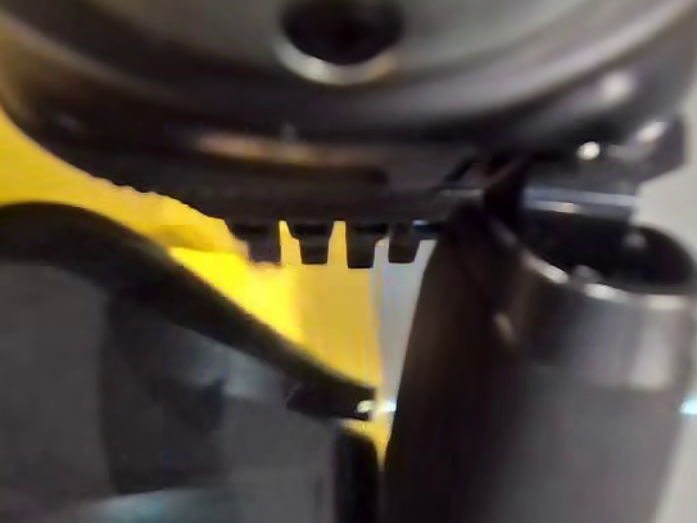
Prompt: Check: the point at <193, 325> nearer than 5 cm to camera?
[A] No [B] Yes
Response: A

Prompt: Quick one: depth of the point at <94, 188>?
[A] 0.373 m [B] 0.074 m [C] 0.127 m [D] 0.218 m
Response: C

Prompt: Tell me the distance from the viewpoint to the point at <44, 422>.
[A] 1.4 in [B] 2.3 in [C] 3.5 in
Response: C

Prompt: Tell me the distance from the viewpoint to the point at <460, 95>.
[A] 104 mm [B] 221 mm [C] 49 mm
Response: C

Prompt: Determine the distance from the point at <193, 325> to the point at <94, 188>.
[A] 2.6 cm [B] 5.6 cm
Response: B

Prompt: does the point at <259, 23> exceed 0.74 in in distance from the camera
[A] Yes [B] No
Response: A

